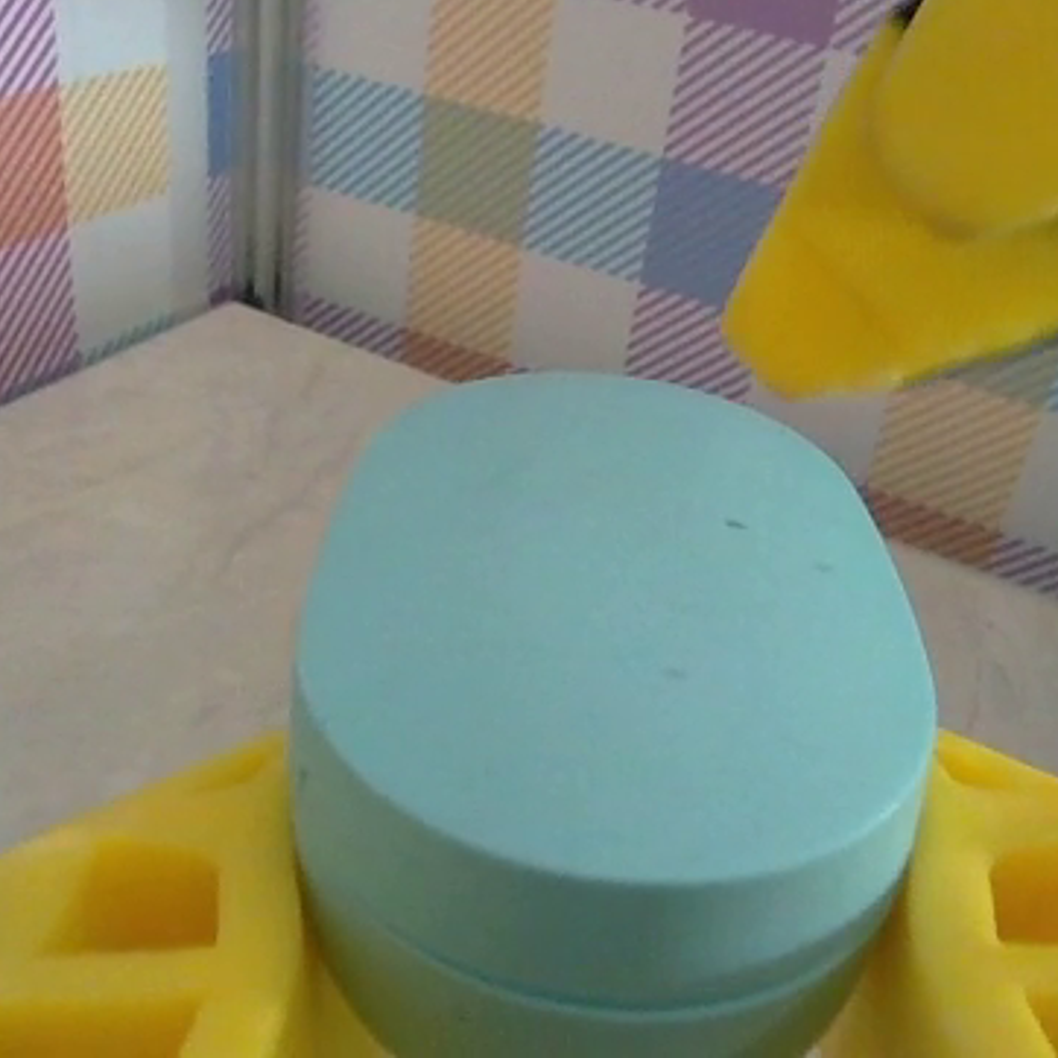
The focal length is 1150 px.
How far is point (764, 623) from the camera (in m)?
0.068
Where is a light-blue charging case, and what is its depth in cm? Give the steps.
Position in the image: (615, 694)
Opposite edges: (293, 716), (933, 716)
Apparent size = 933 - 293 = 640 px
True size ~ 3.5 cm
Distance from the camera = focal length * true size / apparent size = 1150 * 3.5 / 640 = 6.3 cm
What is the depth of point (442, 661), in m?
0.063
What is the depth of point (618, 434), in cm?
8.4
